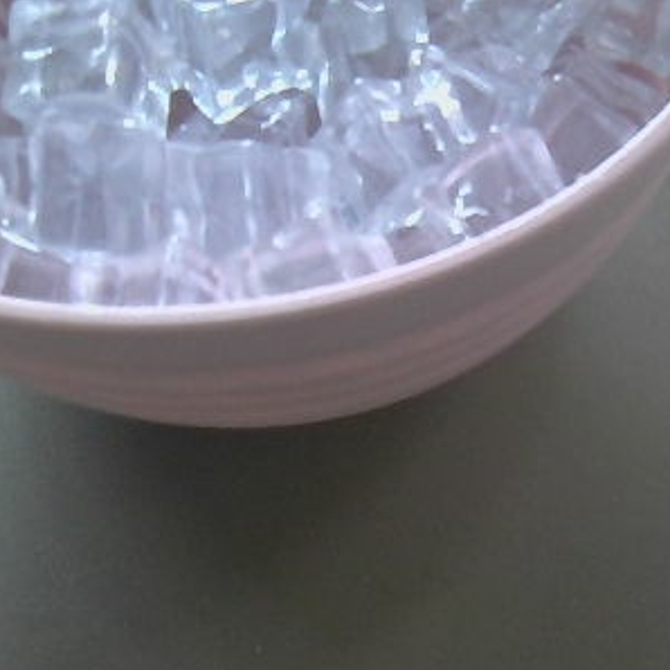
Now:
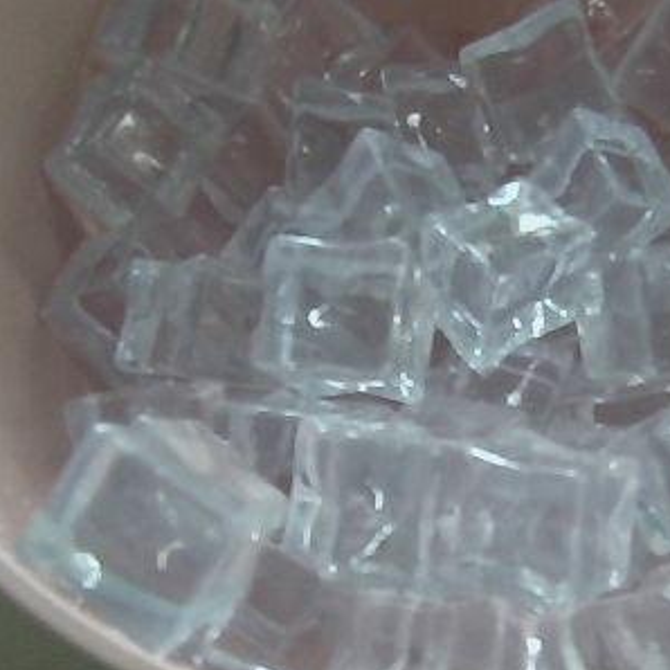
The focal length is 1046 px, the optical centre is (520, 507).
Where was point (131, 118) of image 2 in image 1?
out of view
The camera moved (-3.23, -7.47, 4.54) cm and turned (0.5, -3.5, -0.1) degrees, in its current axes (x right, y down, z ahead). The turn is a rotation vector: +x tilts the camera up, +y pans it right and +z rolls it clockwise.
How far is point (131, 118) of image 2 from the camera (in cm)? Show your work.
Match in image 1: out of view, so can't triangulate
Estimated depth ≈ 19.4 cm
